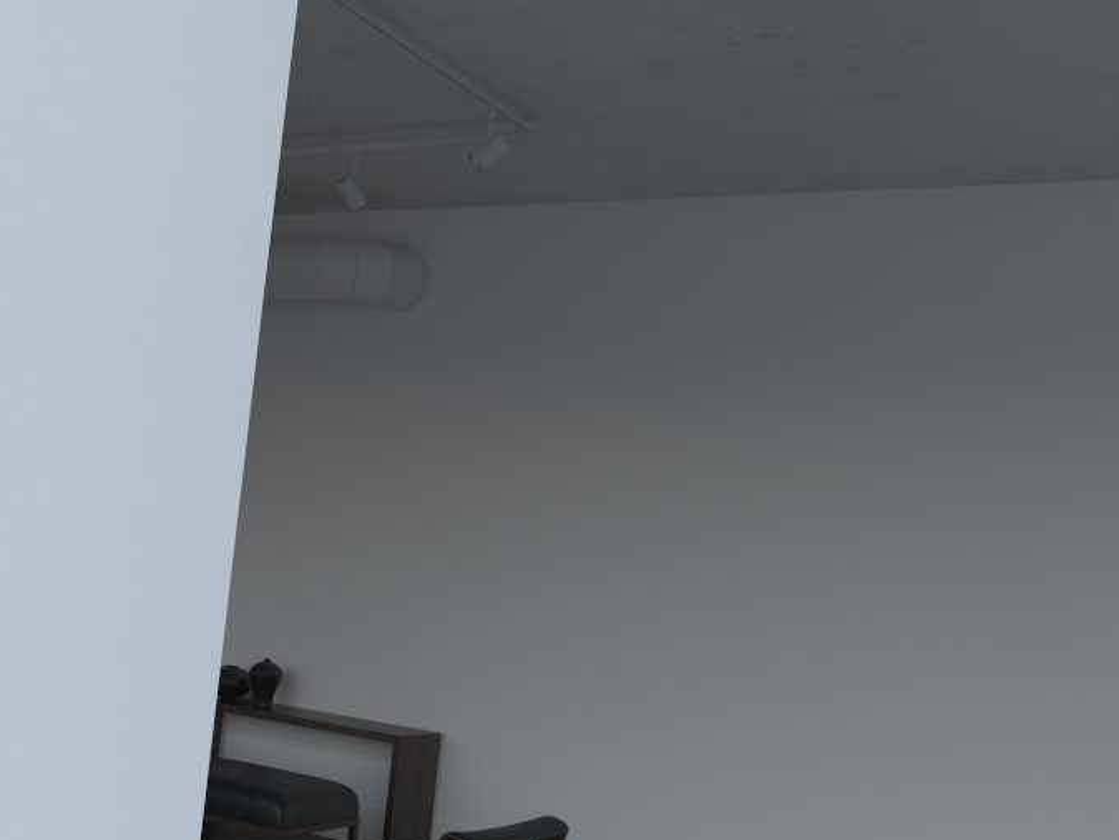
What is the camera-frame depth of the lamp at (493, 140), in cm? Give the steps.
Opposite edges: (497, 109), (470, 165)
Real span across the view ≈ 23.4 cm
Apparent span = sqrt((497 - 470)^2 + (165 - 109)^2) = 62 px
Focal length ≈ 1470 px
Distance = focal length * real span / apparent span = 1470 * 23.4 / 62 = 554.8 cm
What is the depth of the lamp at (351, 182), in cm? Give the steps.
Opposite edges: (352, 153), (360, 209)
Real span across the view ≈ 24.4 cm
Apparent span = sqrt((360 - 352)^2 + (209 - 153)^2) = 57 px
Distance = focal length * real span / apparent span = 1470 * 24.4 / 57 = 629.3 cm
